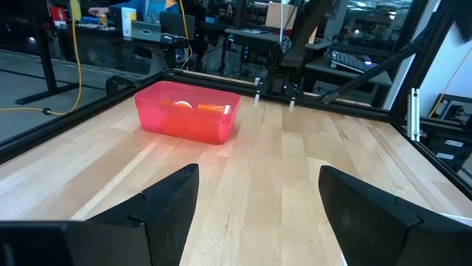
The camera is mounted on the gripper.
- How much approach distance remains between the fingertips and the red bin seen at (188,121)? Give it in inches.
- 12.1 in.
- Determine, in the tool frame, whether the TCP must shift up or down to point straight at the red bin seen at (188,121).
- Down.
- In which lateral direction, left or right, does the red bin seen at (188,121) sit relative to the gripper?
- Left.
